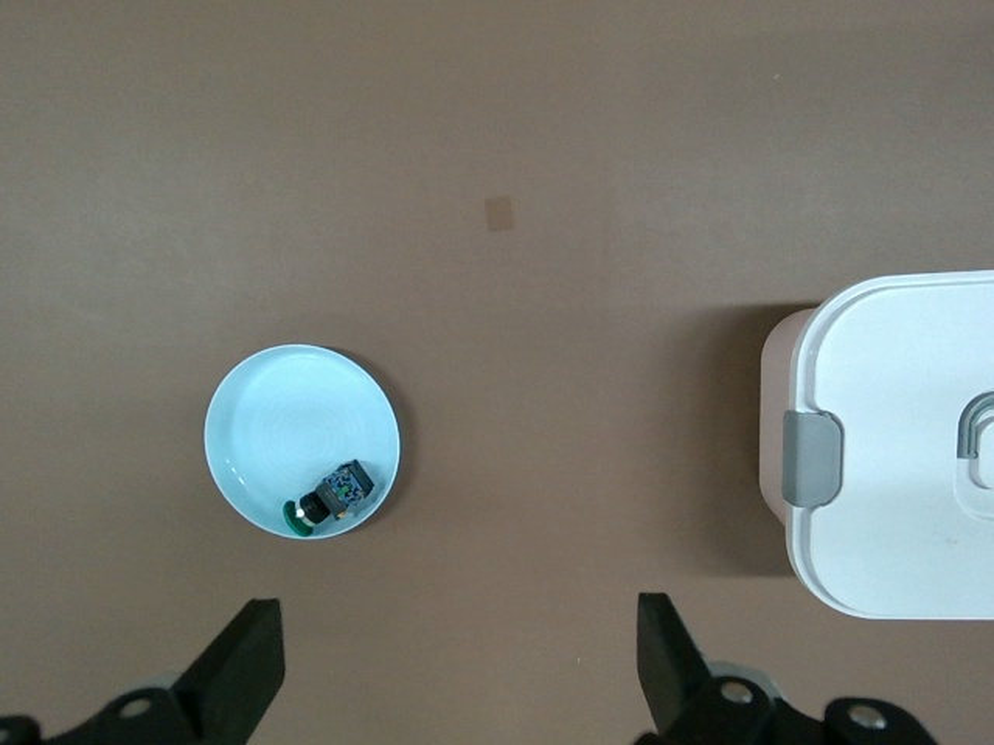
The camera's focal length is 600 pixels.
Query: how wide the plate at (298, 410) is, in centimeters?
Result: 18.4 centimeters
